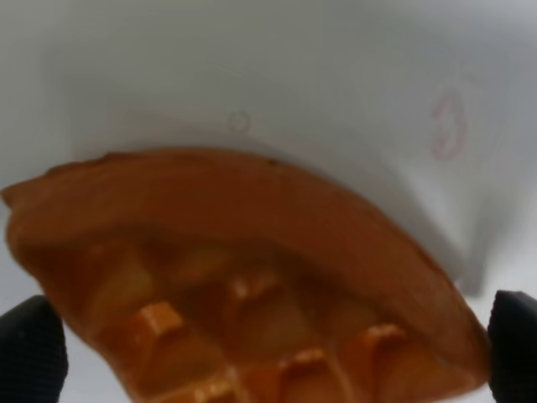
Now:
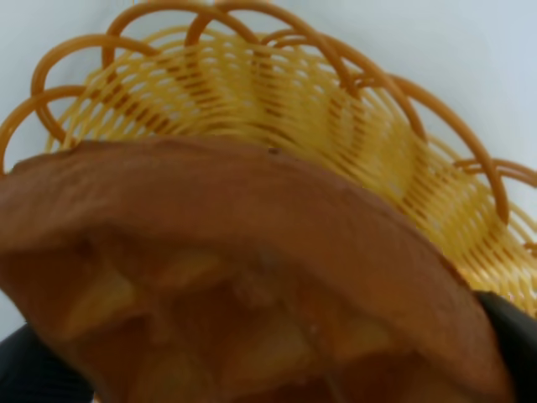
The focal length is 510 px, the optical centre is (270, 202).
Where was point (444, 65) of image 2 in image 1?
out of view
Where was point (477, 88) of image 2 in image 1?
out of view
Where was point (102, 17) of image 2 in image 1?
out of view
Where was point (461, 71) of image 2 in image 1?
out of view
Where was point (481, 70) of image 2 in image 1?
out of view
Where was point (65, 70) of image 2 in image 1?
out of view
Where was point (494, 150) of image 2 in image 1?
out of view
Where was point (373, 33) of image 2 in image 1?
out of view
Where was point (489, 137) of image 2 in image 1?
out of view
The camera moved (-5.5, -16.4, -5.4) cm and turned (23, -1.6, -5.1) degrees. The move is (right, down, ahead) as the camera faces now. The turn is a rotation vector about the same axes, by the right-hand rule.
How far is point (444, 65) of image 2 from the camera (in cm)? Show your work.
Same point in image 1: out of view, so can't triangulate
Estimated depth: about 16.0 cm
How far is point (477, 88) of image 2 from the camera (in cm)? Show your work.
Same point in image 1: out of view, so can't triangulate
Estimated depth: about 15.8 cm
